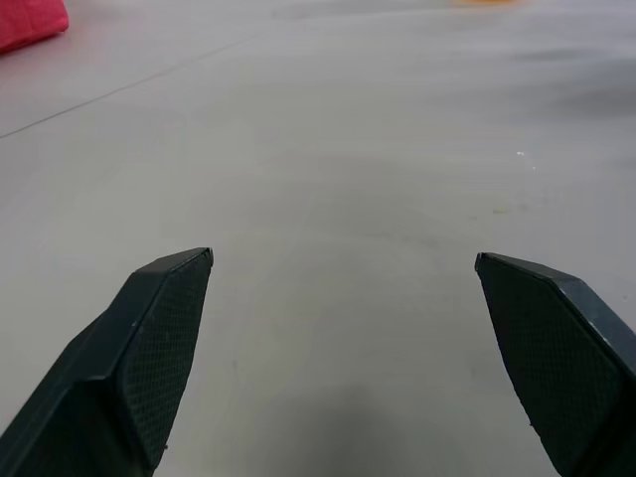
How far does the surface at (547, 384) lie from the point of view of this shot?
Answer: Depth: 0.071m.
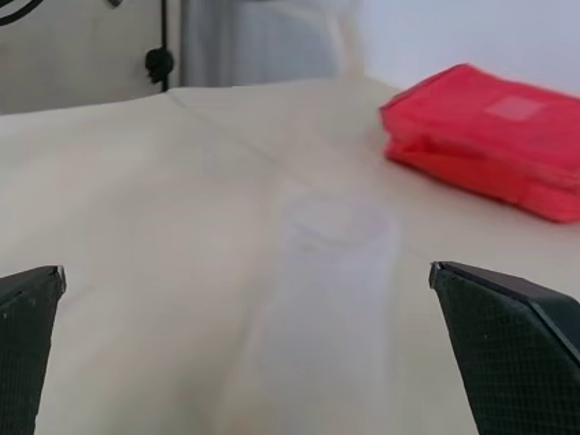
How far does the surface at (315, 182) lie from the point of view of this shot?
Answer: Depth: 0.577m.
